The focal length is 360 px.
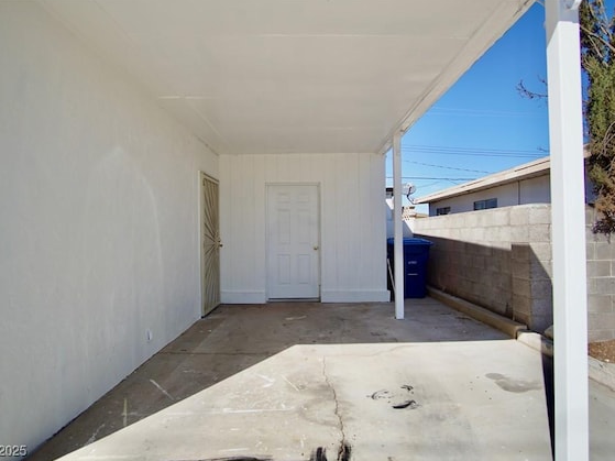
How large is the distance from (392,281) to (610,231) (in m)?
3.38

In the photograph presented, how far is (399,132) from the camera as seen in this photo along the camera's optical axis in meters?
4.92

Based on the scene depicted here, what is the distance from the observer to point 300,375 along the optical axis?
3.07m

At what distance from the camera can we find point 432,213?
514 inches

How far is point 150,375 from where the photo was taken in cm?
316

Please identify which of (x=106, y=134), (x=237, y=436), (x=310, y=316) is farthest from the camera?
(x=310, y=316)

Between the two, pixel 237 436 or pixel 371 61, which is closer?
pixel 237 436

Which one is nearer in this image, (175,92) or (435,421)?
(435,421)

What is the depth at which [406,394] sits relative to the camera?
268 centimetres

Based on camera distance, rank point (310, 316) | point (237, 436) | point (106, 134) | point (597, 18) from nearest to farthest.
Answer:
1. point (237, 436)
2. point (106, 134)
3. point (597, 18)
4. point (310, 316)

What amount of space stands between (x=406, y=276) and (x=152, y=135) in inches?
185

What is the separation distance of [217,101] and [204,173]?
1828mm

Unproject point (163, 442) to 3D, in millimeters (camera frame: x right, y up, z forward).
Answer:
(-840, -1241, 2142)

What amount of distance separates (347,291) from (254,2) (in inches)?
190

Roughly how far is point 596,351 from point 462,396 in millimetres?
1668

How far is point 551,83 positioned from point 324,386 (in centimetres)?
249

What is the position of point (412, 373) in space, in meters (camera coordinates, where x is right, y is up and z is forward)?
(0.89, -1.22, 3.06)

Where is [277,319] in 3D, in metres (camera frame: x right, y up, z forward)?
(-0.41, -1.25, 5.10)

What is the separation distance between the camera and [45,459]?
6.60ft

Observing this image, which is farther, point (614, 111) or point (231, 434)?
point (614, 111)

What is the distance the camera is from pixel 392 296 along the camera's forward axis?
6446 millimetres

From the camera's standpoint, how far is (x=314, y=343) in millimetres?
3955

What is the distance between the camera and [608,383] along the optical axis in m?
2.77
